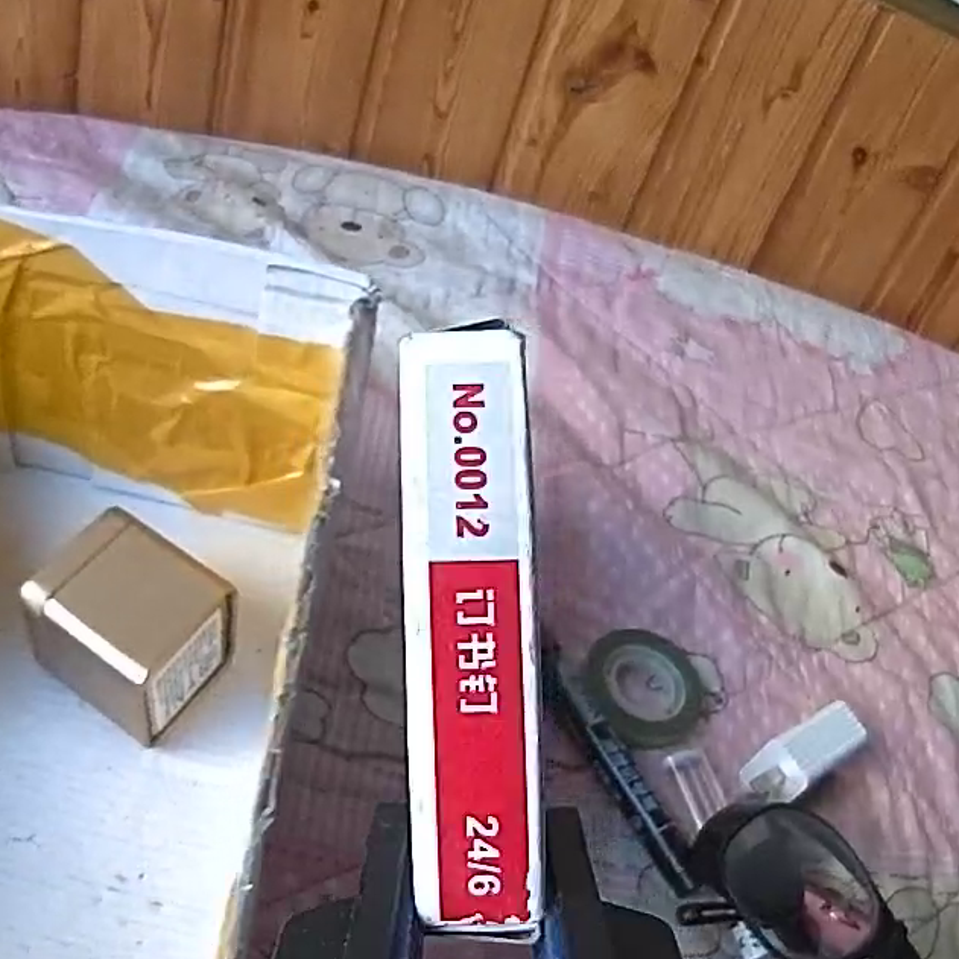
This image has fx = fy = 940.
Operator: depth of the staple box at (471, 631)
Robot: Measured from the camera, the staple box at (471, 631) is 10 centimeters away.
